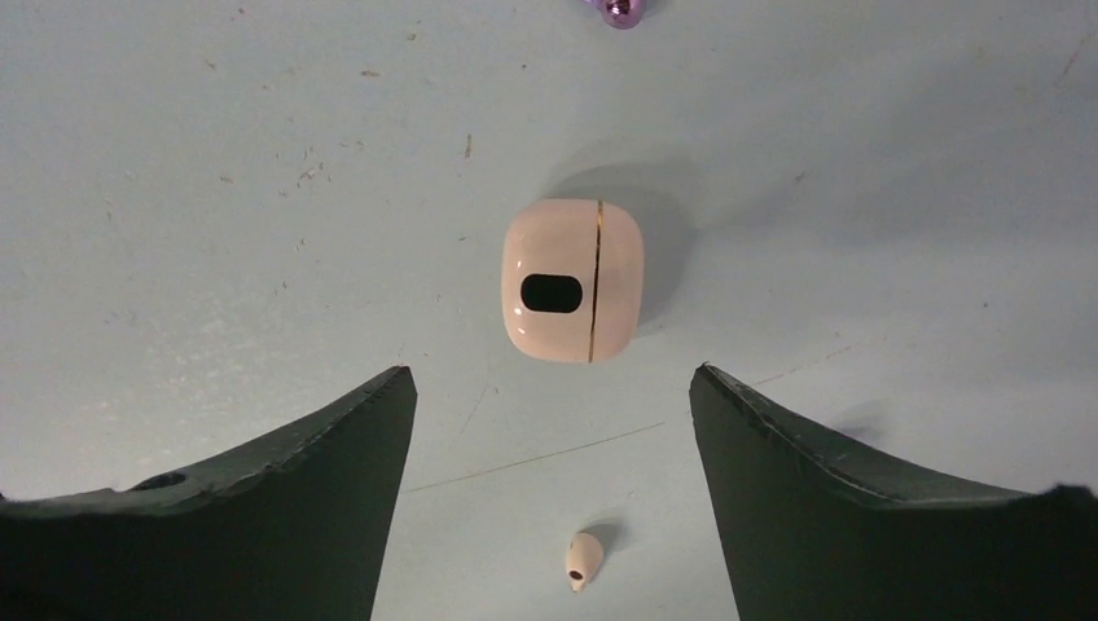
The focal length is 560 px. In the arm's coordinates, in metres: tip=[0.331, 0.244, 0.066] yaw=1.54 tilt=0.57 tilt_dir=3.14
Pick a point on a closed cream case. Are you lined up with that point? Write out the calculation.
Closed cream case: pixel (574, 280)
Where the gripper would land: (553, 339)
Gap right in the picture ≈ 0.006 m
Gap up in the picture ≈ 0.019 m
Picture right, in the arm's axes = (cos(yaw), sin(yaw)) = (cos(1.54), sin(1.54)) = (0.031, 1.000)
Picture up, in the arm's axes = (-sin(yaw), cos(yaw)) = (-1.000, 0.031)
Move = gap right × picture right + gap up × picture up = 0.006 × (0.031, 1.000) + 0.019 × (-1.000, 0.031) = (-0.019, 0.007) m
Target = tip + move = (0.331, 0.244) + (-0.019, 0.007) = (0.312, 0.251) m
Length of the move = √((-0.019)² + 0.007²) = 0.02025 m
Lined up (within 0.02 m)? 0.02025 ≥ 0.02, so no
